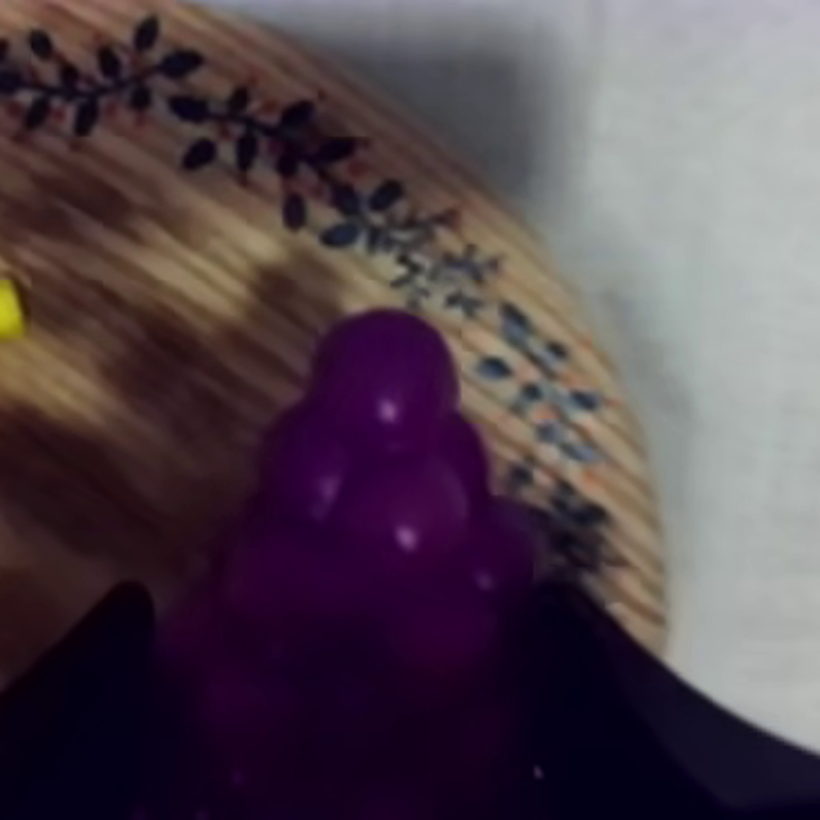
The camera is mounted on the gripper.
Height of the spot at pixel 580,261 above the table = 0.0 inches
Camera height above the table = 7.1 inches
